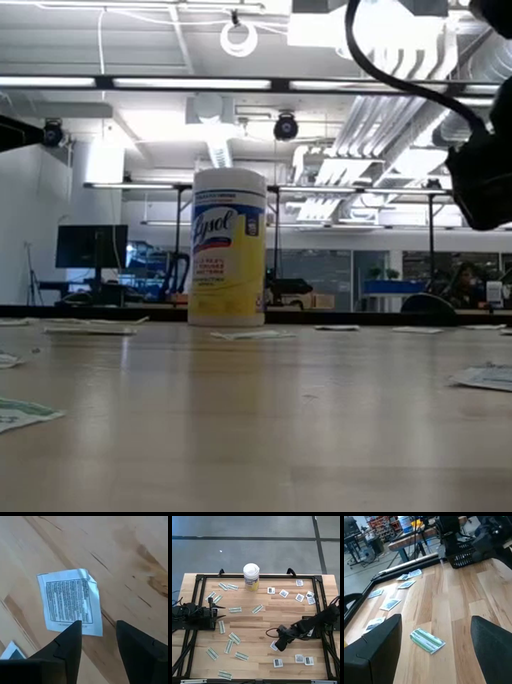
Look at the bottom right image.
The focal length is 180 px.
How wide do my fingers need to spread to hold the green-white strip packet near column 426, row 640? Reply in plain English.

The width across the green-white strip packet near column 426, row 640 works out to 3.6 centimetres.

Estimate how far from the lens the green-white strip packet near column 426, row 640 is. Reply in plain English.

Looking through the camera, the green-white strip packet near column 426, row 640 is about 36.7 centimetres away.

